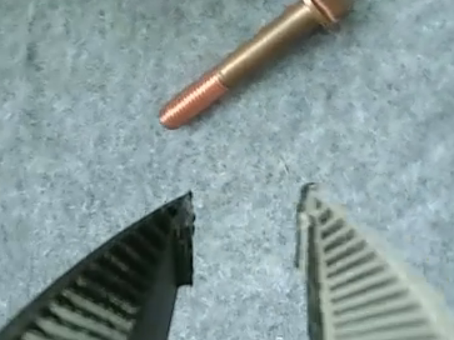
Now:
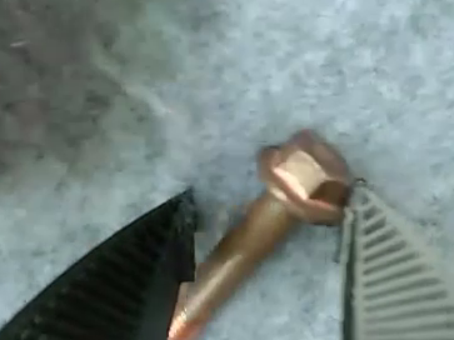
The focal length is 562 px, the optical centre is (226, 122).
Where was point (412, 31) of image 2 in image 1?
out of view
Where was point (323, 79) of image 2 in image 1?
out of view
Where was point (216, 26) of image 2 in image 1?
out of view
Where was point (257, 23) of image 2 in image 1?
out of view
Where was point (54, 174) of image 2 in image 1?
out of view
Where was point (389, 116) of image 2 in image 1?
out of view
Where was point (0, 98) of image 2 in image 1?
out of view
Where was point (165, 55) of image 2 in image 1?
out of view
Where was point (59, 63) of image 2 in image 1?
out of view
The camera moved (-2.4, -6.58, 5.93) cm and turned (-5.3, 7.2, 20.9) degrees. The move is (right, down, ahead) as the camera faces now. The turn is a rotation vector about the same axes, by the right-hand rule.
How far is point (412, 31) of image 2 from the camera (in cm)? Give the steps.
Same point in image 1: out of view, so can't triangulate
Depth: about 10.8 cm
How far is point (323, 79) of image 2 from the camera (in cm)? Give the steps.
Same point in image 1: out of view, so can't triangulate
Depth: about 11.1 cm
